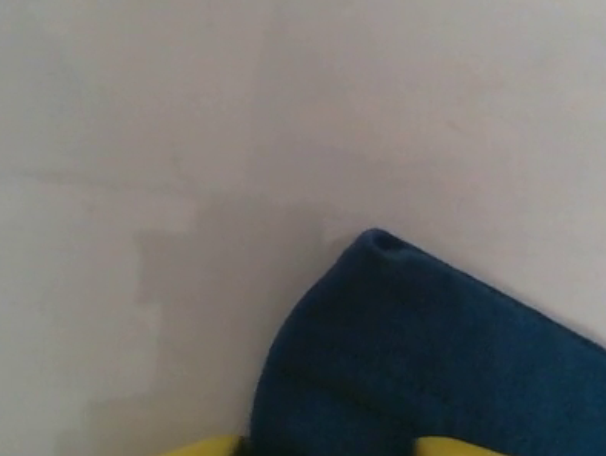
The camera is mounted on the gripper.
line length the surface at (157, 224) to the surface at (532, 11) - 71 mm
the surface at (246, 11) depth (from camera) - 96 mm
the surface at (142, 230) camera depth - 92 mm
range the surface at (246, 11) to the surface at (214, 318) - 48 mm
